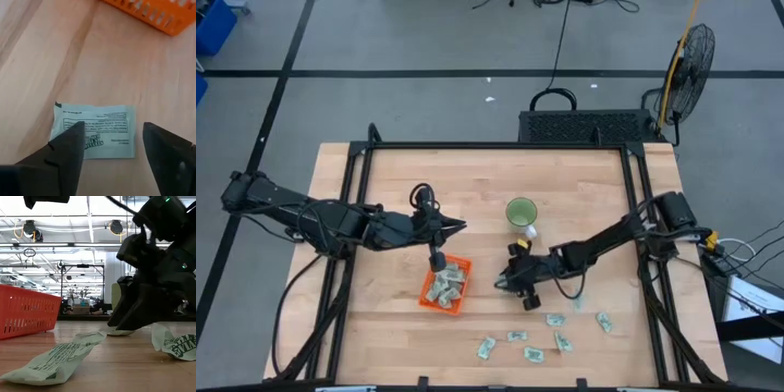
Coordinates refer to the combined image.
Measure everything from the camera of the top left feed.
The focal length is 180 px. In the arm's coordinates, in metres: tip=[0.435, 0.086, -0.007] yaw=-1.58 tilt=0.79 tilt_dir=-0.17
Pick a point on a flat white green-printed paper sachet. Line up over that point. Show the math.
Flat white green-printed paper sachet: at (94, 129)
Where the gripper would land: (113, 129)
Gap right in the image ~ -0.013 m
Gap up in the image ~ -0.001 m
Image right, in the arm's axes = (cos(yaw), sin(yaw)) = (cos(-1.58), sin(-1.58)) = (-0.009, -1.000)
Image up, in the arm's axes = (-sin(yaw), cos(yaw)) = (1.000, -0.009)
Move = gap right * image right + gap up * image up = -0.013 * (-0.009, -1.000) + (-0.001) * (1.000, -0.009) = (-0.001, 0.013) m
New position = tip + move = (0.435, 0.086) + (-0.001, 0.013) = (0.434, 0.099) m
Length of the move = sqrt((-0.001)**2 + 0.013**2) = 0.013 m
Lined up already (within 0.02 m)? 0.013 < 0.02, so yes
